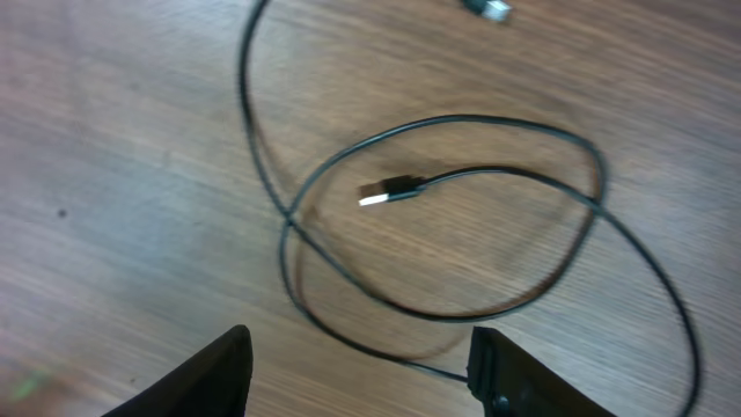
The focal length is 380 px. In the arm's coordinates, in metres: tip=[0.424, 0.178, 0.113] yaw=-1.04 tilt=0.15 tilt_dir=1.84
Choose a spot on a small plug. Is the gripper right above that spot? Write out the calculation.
Small plug: pixel (397, 189)
Where the gripper would land: (400, 191)
Error right in the picture: about -0.002 m
Error up in the picture: about 0.001 m
Picture right, in the arm's axes = (cos(yaw), sin(yaw)) = (cos(-1.04), sin(-1.04)) = (0.506, -0.862)
Picture up, in the arm's axes = (-sin(yaw), cos(yaw)) = (0.862, 0.506)
Move = error right * picture right + error up * picture up = -0.002 * (0.506, -0.862) + 0.001 * (0.862, 0.506) = (0.000, 0.002) m
New position = tip + move = (0.424, 0.178) + (0.000, 0.002) = (0.424, 0.180) m
Length of the move = sqrt(0.000^2 + 0.002^2) = 0.002 m
Lined up (within 0.02 m)? 0.002 < 0.02, so yes
